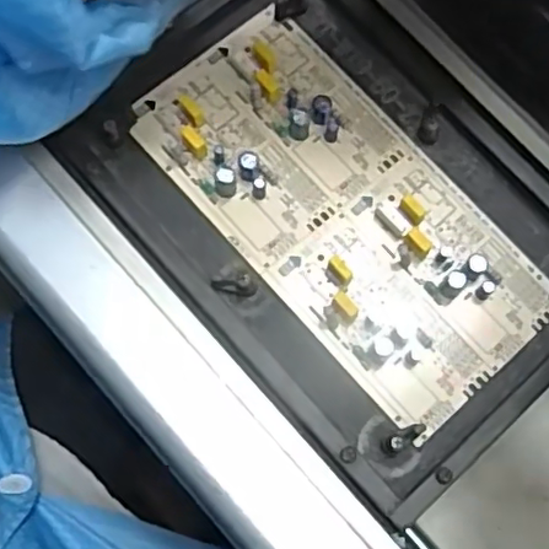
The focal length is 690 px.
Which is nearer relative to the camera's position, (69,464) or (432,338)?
(432,338)

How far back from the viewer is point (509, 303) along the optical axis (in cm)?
32.5

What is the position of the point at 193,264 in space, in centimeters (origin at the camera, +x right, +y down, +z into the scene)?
(-3.7, -0.4, 32.6)

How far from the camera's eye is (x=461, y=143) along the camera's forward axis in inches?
13.71

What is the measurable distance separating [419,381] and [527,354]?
0.054 meters

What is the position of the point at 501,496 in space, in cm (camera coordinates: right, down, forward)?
(13.4, 13.1, 39.3)

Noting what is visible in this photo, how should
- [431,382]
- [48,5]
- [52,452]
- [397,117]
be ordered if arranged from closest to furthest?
1. [48,5]
2. [431,382]
3. [397,117]
4. [52,452]

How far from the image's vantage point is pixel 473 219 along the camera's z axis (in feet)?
1.104

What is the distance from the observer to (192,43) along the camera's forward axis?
36.7 cm

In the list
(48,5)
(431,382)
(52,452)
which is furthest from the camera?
(52,452)

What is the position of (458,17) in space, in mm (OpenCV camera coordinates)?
(94, -130, 353)

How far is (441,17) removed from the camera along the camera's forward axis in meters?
0.359

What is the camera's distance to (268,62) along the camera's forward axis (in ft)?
1.167

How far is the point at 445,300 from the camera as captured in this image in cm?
32.6

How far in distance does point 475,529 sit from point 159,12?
31.2 cm

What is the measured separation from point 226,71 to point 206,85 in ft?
0.042

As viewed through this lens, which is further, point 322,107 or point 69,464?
point 69,464

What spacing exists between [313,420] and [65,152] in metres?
0.172

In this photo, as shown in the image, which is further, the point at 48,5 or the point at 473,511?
the point at 473,511

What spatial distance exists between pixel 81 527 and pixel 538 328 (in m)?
0.319

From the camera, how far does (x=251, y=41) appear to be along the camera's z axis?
368 mm

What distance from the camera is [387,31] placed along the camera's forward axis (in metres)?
0.367

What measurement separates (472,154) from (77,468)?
1.220 feet
